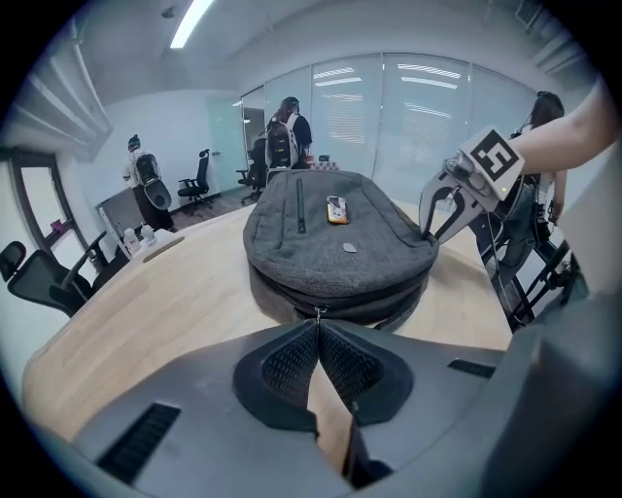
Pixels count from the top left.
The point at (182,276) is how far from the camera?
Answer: 0.20 metres
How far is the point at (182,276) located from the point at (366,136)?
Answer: 2.34 metres
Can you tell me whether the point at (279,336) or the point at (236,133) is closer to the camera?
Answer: the point at (279,336)
